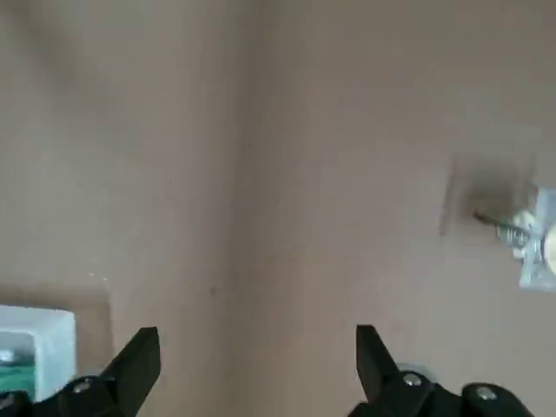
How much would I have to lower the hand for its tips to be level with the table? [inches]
Approximately 16.7 inches.
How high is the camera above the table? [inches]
Approximately 22.3 inches.
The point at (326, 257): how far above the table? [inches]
Approximately 0.0 inches.
